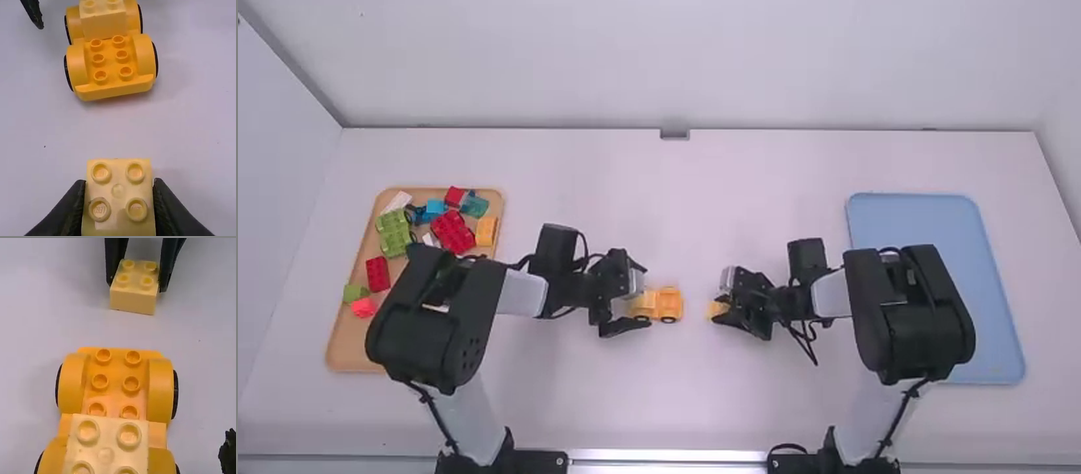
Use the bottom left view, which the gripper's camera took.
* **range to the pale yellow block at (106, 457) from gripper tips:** 0.5 cm
